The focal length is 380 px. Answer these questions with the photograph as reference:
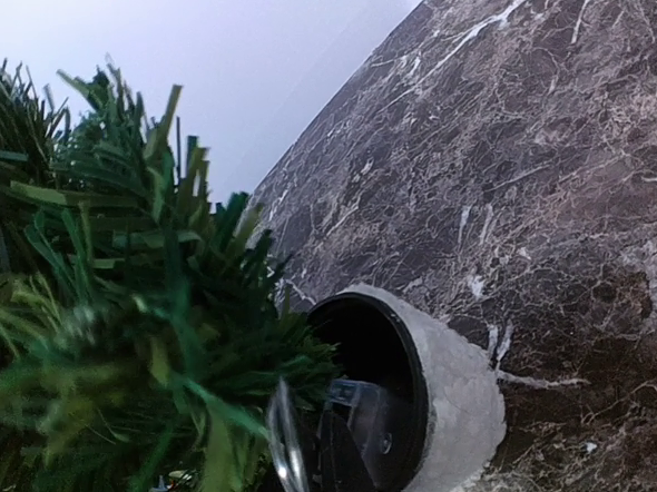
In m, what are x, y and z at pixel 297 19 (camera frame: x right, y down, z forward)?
(-0.035, -0.269, 0.398)

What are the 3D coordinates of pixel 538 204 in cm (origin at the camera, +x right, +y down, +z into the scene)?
(10.6, -2.0, 17.2)

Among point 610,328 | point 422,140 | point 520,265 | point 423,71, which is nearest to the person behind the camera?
point 610,328

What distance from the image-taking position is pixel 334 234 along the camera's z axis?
32.3 cm

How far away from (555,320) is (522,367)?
0.025 metres

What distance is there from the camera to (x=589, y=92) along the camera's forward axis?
160mm

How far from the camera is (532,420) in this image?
5.30 inches

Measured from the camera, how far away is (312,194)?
0.389 metres

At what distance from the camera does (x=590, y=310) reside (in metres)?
0.132

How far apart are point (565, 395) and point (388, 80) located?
0.313 metres

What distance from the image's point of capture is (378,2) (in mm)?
383

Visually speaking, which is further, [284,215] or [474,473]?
[284,215]

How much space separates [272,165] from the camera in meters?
0.568

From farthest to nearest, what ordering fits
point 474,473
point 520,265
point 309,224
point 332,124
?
1. point 332,124
2. point 309,224
3. point 520,265
4. point 474,473

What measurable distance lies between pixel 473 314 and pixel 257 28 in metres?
0.404

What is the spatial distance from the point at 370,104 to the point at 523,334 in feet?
0.907

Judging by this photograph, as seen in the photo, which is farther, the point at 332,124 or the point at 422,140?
the point at 332,124

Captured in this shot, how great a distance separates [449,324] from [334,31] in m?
0.376

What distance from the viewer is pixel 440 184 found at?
23.8 cm

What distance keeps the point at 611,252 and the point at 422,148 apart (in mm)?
162

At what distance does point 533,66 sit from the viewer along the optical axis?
198mm

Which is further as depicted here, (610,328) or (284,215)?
(284,215)

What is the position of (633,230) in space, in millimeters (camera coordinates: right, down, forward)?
(128, -6, 125)
